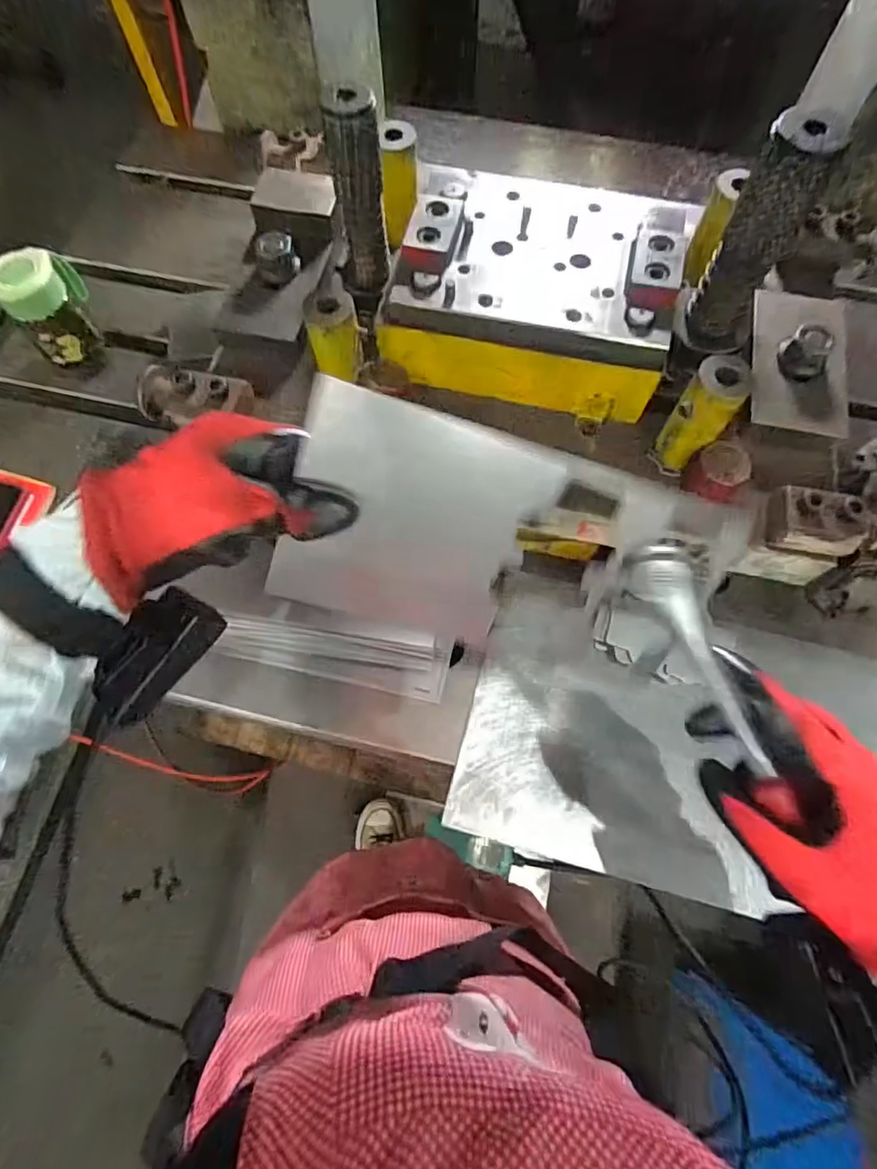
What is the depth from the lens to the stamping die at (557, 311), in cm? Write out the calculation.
Edges: (396, 257), (671, 322)
Actual span across the line of sight: about 24.4 cm
Apparent span = sqrt((671 - 396)^2 + (322 - 257)^2) = 283 px
Focal length: about 570 px
Distance = focal length * actual span / apparent span = 570 * 24.4 / 283 = 49.1 cm
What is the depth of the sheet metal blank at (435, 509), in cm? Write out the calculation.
Edges: (304, 422), (563, 489)
Actual span across the line of sight: about 14.2 cm
Apparent span = sqrt((563 - 304)^2 + (489 - 422)^2) = 268 px
Distance = focal length * actual span / apparent span = 570 * 14.2 / 268 = 30.2 cm
